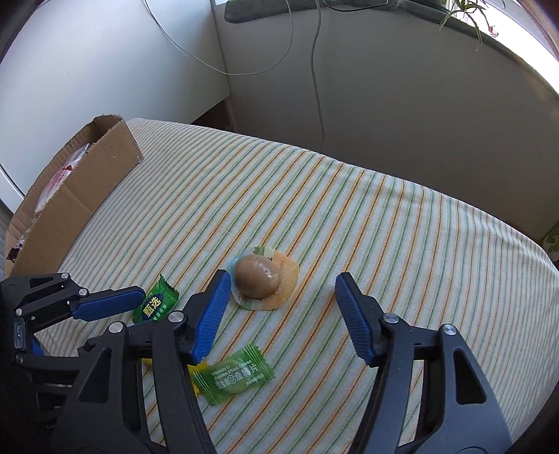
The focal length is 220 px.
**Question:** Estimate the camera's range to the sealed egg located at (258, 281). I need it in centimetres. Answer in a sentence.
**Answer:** The sealed egg located at (258, 281) has a depth from the camera of 11.8 centimetres.

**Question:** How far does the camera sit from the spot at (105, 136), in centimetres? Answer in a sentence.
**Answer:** Seen from the camera, the spot at (105, 136) lies at a depth of 16.1 centimetres.

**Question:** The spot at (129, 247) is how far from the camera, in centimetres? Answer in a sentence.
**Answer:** The depth of the spot at (129, 247) is 15.4 centimetres.

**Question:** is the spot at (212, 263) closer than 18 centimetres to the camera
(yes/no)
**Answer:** yes

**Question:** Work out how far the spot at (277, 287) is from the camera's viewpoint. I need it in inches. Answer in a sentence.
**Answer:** The distance from the camera to the spot at (277, 287) is 4.7 inches.

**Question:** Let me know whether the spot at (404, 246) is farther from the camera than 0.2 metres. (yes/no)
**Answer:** no

